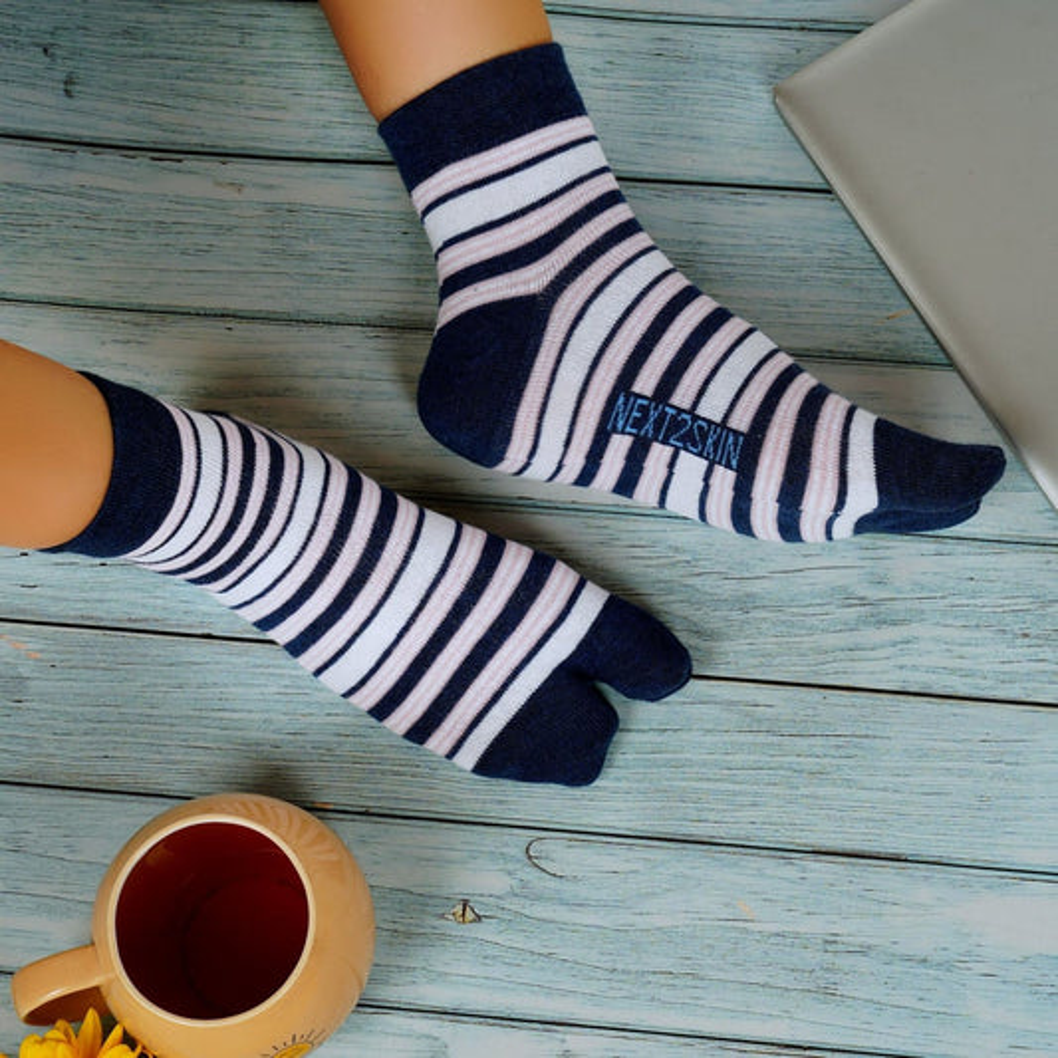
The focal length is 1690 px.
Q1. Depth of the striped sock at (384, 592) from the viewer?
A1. 66.4 centimeters.

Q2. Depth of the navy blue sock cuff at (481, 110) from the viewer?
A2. 62.0 centimeters.

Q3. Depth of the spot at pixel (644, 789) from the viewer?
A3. 69.2 centimeters.

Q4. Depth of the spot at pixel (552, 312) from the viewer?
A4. 66.0 centimeters.

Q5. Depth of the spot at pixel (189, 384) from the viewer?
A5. 70.5 centimeters.

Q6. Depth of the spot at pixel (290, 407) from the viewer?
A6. 70.7 centimeters.

